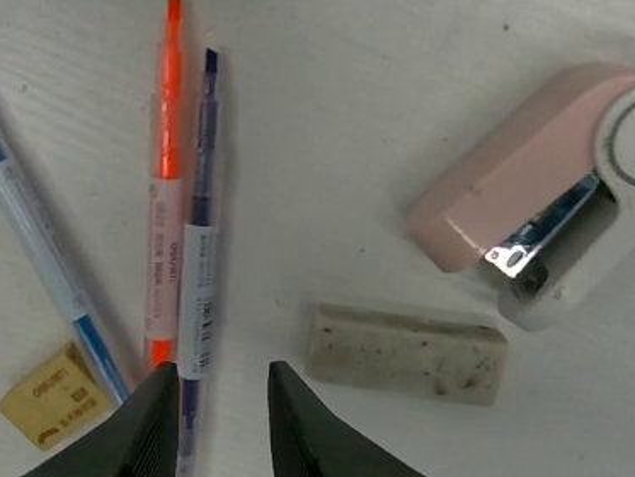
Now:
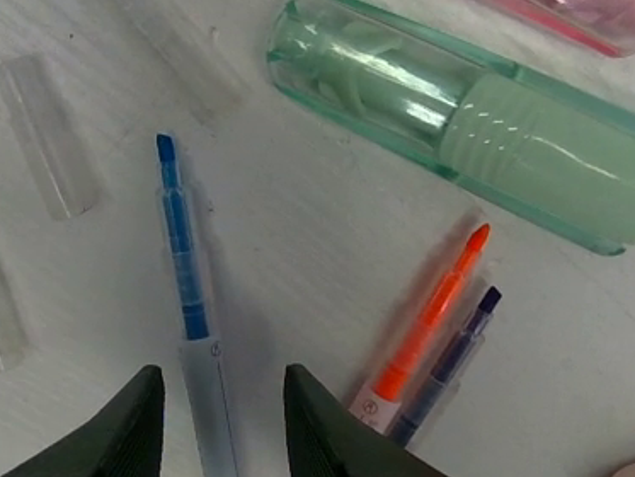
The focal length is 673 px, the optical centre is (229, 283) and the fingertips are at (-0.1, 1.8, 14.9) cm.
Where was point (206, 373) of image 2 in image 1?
[12, 195]
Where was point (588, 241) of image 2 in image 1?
out of view
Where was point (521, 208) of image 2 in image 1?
out of view
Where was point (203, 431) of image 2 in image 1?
[32, 253]
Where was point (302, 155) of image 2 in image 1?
out of view
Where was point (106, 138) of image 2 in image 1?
out of view
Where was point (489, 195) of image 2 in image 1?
out of view
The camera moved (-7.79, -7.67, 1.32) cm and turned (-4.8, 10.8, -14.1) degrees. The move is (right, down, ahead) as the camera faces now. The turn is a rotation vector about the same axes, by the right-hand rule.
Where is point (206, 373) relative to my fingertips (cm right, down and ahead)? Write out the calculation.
Match in image 1: (12, 195)
Lens distortion: small
Without the rotation = (12, 195) rotated by (4.8, -10.8, 14.1) degrees = (-104, 55)
Shift in y = 55 - 373 = -318 px
Pixels from centre = 55 - 283 = -228 px
Depth = (focal length * move down - pixels from centre * move ahead) / shift = (673 * (-7.67) - (-228) * 1.32) / (-318) = (-5161.91 - (-300.96)) / (-318) = -4860.95 / (-318) = 15.3 cm
Right of the camera = (x - centre x) * depth / focal length = (206 - 229) * 15.3 / 673 = -0.5 cm
Down from the camera = (y - centre y) * depth / focal length = (373 - 283) * 15.3 / 673 = 2.0 cm
Offset = (right, down, depth) - fingertips = (-0.5, 2.0, 15.3) - (-0.1, 1.8, 14.9) = (-0.4, 0.2, 0.4) cm
Between the fingers? yes
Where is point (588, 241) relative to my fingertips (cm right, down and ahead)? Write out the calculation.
Match in image 1: out of view, so can't triangulate
Depth by eye ≈ 13.4 cm
Right of the camera = (x - centre x) * depth / focal length = (588 - 229) * 13.4 / 673 = 7.1 cm
Down from the camera = (y - centre y) * depth / focal length = (241 - 283) * 13.4 / 673 = -0.8 cm
Offset = (right, down, depth) - fingertips = (7.1, -0.8, 13.4) - (-0.1, 1.8, 14.9) = (7.2, -2.6, -1.5) cm
Between the fingers? no
